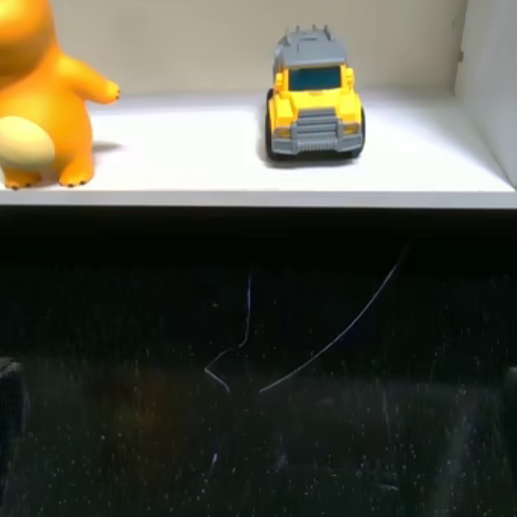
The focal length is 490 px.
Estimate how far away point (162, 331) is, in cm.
34.2
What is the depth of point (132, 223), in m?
0.48
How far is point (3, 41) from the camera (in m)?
0.26
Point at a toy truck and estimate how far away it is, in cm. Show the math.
Pixel: (314, 109)
Opposite edges: (269, 93), (355, 93)
Apparent size = 355 - 269 = 86 px
True size ~ 5.4 cm
Depth = focal length * true size / apparent size = 490 * 5.4 / 86 = 30.8 cm
